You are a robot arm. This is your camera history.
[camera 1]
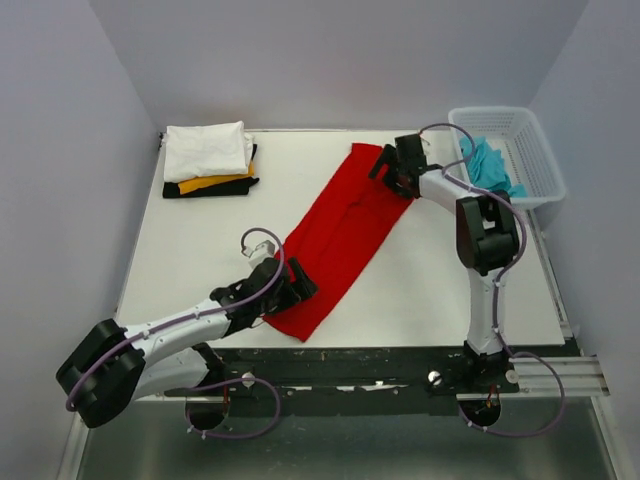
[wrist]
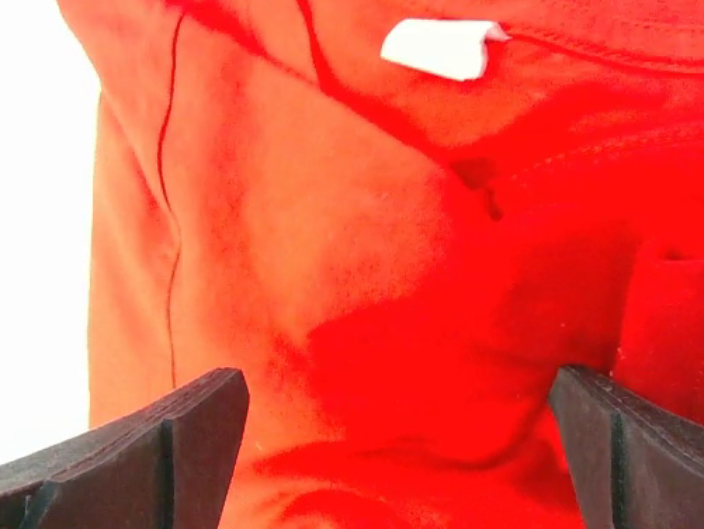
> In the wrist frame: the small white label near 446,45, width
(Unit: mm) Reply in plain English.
The true width of the small white label near 446,45 is 13 millimeters.
